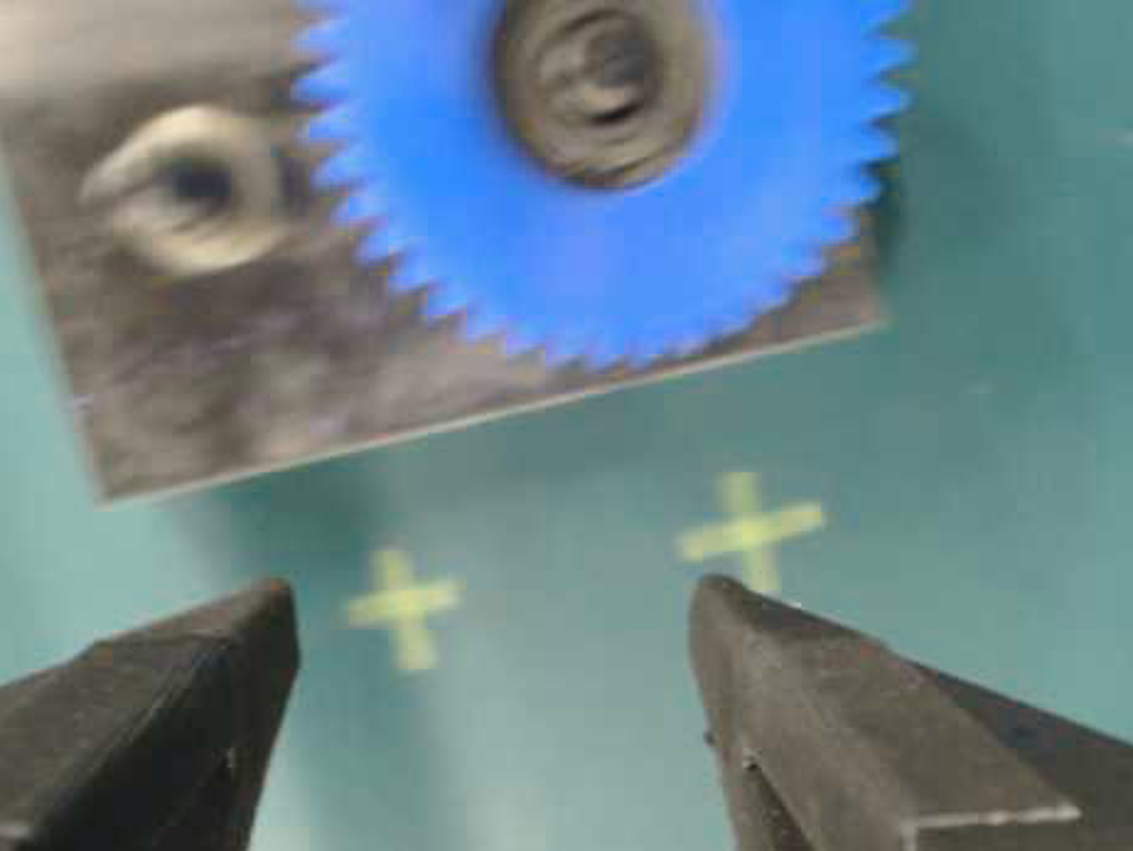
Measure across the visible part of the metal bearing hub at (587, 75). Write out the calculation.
True size ≈ 3.1 cm
Edges: (495, 75), (713, 75)
Apparent size = 713 - 495 = 218 px
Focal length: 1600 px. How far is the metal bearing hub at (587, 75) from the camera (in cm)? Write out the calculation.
Depth = focal length * true size / apparent size = 1600 * 3.1 / 218 = 22.8 cm
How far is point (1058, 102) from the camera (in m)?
0.29
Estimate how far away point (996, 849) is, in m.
0.09
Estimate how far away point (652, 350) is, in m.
0.24
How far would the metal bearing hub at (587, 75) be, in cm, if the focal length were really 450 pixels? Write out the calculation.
Depth = focal length * true size / apparent size = 450 * 3.1 / 218 = 6.4 cm
